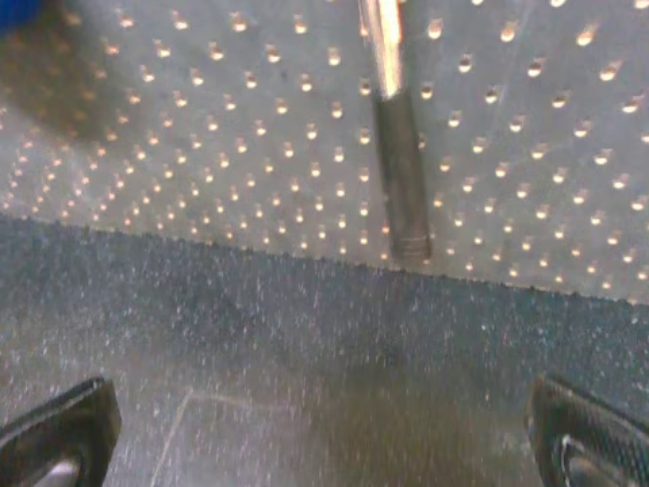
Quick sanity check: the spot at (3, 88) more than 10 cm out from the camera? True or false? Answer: true
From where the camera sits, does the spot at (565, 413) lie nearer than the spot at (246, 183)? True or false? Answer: true
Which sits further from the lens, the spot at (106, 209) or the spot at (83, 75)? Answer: spot at (106, 209)
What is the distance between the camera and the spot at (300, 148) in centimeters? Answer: 22.4
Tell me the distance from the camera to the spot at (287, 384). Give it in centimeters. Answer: 25.2
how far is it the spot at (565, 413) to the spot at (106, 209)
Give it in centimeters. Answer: 30.4
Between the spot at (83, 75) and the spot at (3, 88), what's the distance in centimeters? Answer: 5.8
